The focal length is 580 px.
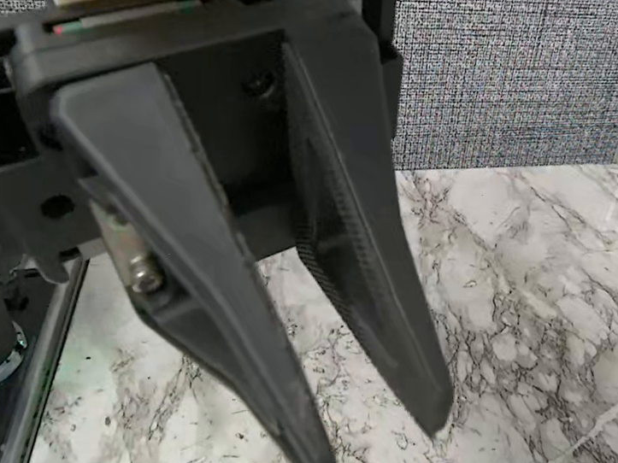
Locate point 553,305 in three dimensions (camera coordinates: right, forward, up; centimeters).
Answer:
(24.0, 53.1, -6.8)

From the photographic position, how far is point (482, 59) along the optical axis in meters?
0.72

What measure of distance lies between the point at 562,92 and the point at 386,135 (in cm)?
74.1

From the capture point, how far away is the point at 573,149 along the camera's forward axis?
81.2 centimetres

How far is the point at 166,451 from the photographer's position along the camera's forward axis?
0.43 m

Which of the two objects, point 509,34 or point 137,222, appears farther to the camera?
point 509,34

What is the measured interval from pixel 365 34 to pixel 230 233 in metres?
0.05

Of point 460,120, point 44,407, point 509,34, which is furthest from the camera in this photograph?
point 460,120

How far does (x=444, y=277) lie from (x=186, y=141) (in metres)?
0.48

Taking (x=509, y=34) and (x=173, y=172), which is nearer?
(x=173, y=172)

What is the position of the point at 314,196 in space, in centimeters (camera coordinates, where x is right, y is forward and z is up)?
(0.2, 13.9, 0.8)

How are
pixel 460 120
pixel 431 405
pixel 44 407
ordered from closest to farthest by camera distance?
pixel 431 405, pixel 44 407, pixel 460 120

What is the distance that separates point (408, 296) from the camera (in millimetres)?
108

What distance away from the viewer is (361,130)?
0.391 ft

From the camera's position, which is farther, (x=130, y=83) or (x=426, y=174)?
(x=426, y=174)

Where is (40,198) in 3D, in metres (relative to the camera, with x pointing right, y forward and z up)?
(-0.056, 0.136, 0.007)

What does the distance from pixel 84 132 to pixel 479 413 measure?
1.321ft

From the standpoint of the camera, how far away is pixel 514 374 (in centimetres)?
47.0

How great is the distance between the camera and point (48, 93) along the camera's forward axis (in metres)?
0.12

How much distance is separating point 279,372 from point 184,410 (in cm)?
37.0

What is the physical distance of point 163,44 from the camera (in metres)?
0.12

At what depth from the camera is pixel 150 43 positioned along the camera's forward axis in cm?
11.9

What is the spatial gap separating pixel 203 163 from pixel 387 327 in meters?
0.05
